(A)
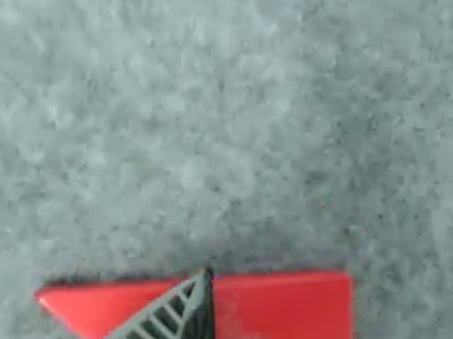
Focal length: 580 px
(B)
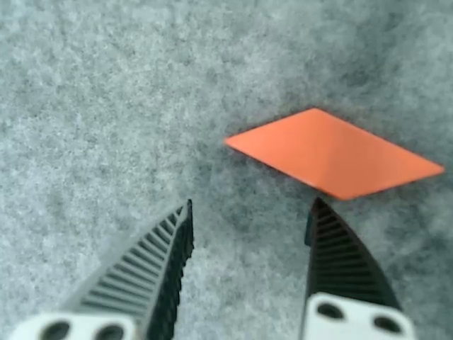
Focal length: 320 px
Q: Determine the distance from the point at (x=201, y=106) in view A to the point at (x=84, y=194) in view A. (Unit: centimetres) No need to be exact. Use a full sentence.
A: From the point at (x=201, y=106) in view A to the point at (x=84, y=194) in view A it is 3 cm.
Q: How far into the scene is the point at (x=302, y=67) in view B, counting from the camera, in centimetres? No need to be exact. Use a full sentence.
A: The estimated depth of the point at (x=302, y=67) in view B from the camera is 12 cm.
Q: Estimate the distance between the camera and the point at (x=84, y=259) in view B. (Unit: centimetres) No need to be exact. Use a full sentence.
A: The camera is separated from the point at (x=84, y=259) in view B by 14 cm.
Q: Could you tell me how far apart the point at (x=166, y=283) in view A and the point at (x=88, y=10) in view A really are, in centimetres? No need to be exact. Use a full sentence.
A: The real-world distance between the point at (x=166, y=283) in view A and the point at (x=88, y=10) in view A is approximately 6 cm.
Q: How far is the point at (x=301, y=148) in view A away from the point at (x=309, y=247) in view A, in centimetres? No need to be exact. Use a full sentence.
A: Taking depth into account, the point at (x=301, y=148) in view A and the point at (x=309, y=247) in view A are 2 cm apart.
